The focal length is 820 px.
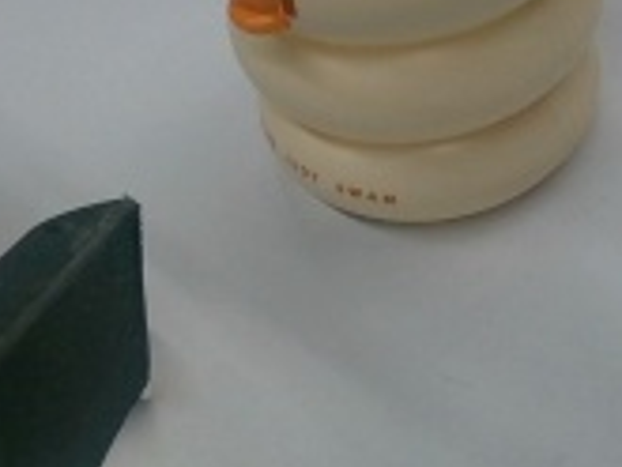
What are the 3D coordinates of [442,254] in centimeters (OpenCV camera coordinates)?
(3.7, 0.6, 22.9)

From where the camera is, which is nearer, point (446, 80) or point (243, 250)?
point (446, 80)

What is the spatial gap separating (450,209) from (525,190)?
22 mm

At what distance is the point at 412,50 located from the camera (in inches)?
7.18

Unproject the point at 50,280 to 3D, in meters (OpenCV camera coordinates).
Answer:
(-0.024, 0.004, 0.077)

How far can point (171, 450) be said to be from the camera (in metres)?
0.21

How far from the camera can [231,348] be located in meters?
0.23

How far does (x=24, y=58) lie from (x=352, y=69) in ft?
0.63

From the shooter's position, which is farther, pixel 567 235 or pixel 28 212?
pixel 28 212

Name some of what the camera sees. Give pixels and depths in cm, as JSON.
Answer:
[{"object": "holder", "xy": [420, 28], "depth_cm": 17.4}]

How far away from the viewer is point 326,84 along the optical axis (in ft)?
0.64

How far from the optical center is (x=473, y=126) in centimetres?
19.8

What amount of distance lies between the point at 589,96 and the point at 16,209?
0.19 metres

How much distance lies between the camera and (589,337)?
0.20 meters

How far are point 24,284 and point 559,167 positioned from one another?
0.19 metres

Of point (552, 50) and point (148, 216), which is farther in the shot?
point (148, 216)

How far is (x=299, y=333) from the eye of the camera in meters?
0.22

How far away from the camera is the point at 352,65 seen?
0.616 ft
